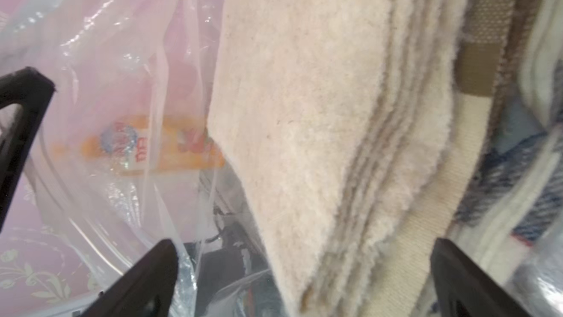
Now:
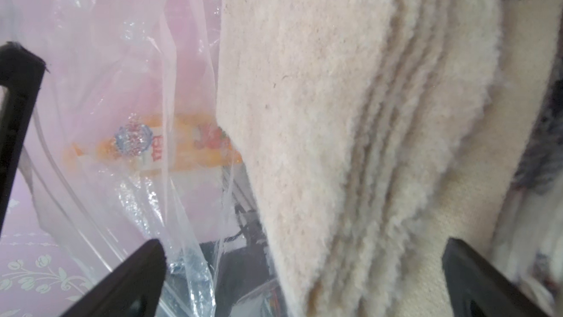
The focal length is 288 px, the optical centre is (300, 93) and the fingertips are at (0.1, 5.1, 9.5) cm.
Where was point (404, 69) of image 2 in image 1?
[384, 133]
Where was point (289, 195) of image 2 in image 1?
[288, 216]
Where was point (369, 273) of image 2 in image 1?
[347, 280]
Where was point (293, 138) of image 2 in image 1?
[294, 170]
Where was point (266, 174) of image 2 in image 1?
[264, 194]
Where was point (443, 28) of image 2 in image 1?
[413, 105]
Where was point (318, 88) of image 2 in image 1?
[319, 137]
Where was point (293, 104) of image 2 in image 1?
[295, 143]
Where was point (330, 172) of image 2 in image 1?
[325, 204]
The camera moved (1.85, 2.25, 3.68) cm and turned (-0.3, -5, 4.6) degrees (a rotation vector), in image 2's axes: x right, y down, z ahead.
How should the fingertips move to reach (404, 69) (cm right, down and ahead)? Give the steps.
Same point in image 1: (384, 133)
Lens distortion: small, but non-square pixels can throw off triangulation
Estimated depth ≈ 10.6 cm
Right of the camera = (x − centre x) × depth ÷ focal length = (404 − 300) × 10.6 ÷ 288 = 3.8 cm
Down from the camera = (y − centre y) × depth ÷ focal length = (69 − 93) × 10.6 ÷ 288 = -0.9 cm
Offset = (right, down, depth) − fingertips = (3.8, -0.9, 10.6) − (0.1, 5.1, 9.5) = (3.7, -6.0, 1.1) cm
Would closing now pinch that exact spot? no
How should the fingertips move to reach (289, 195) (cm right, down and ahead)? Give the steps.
Same point in image 1: (288, 216)
Lens distortion: small
Corrected for the turn = (288, 216) rotated by (0.3, 5, -4.6) degrees = (323, 214)
Shift in x = 323 − 289 = 34 px
Pixels from centre = 323 − 300 = 23 px
Depth = (focal length × move right − pixels from centre × move ahead) ÷ shift = (288 × 1.85 − 23 × 3.68) ÷ 34 = (532.8 − 84.64) ÷ 34 = 448.16 ÷ 34 = 13.2 cm
Right of the camera ≈ -0.5 cm
Down from the camera ≈ 4.4 cm
Offset = (right, down, depth) − fingertips = (-0.5, 4.4, 13.2) − (0.1, 5.1, 9.5) = (-0.6, -0.7, 3.7) cm
Would closing now pinch that exact spot? no
